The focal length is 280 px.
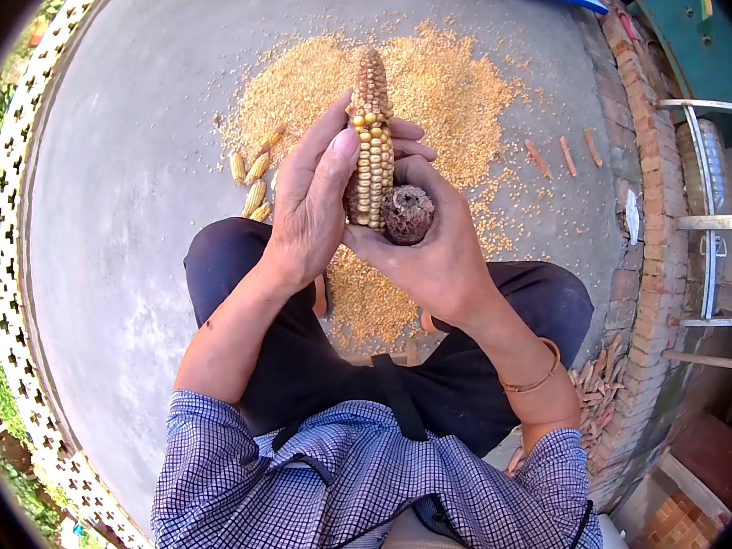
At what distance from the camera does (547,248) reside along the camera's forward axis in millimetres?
709

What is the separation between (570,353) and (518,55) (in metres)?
0.935

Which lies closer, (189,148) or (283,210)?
(283,210)

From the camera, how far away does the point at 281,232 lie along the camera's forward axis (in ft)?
0.562

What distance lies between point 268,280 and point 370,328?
23.99 inches

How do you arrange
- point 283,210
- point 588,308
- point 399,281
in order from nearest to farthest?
point 283,210, point 399,281, point 588,308

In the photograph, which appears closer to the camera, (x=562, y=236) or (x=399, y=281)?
(x=399, y=281)

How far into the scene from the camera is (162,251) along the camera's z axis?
78.9 cm

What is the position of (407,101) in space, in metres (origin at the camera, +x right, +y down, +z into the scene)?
(0.105, -0.459, 0.641)

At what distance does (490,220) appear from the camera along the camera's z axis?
0.714m

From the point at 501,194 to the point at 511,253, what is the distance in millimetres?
170

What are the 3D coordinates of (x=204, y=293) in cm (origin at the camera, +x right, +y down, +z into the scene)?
(-17.5, 2.1, 26.9)

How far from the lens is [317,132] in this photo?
15.6cm

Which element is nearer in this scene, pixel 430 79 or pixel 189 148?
pixel 430 79

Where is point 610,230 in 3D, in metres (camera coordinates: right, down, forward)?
(0.823, -0.147, 0.674)

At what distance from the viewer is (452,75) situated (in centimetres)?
63.4

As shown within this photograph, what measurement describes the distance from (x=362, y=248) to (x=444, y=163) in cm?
61.0

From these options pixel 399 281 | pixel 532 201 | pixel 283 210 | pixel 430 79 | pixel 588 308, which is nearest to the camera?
pixel 283 210

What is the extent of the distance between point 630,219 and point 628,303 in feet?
1.023

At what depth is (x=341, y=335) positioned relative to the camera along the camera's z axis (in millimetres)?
786

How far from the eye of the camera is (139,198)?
2.524 feet

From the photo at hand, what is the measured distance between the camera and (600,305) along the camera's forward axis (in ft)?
2.291

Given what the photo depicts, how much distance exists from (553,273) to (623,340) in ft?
2.862
